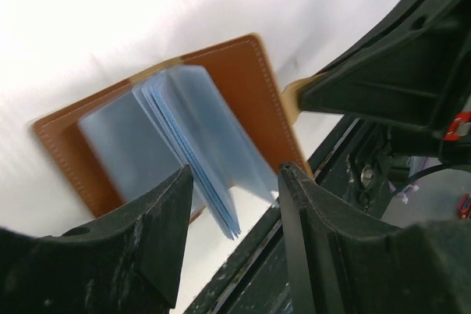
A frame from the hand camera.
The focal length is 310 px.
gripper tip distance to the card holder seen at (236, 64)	66mm
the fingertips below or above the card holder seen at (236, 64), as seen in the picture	below
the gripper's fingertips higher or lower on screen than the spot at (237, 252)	higher
